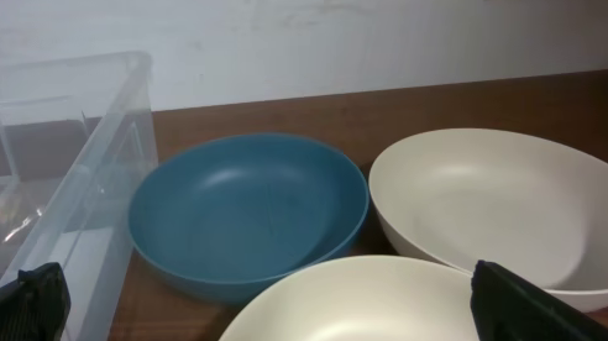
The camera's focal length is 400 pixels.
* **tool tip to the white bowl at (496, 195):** 361 mm
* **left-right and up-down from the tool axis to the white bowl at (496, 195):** 221 mm to the right; 135 mm down
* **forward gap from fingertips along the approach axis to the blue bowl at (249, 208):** 257 mm
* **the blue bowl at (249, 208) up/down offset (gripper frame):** 154 mm down
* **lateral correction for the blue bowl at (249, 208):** left
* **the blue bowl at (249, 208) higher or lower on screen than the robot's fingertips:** higher
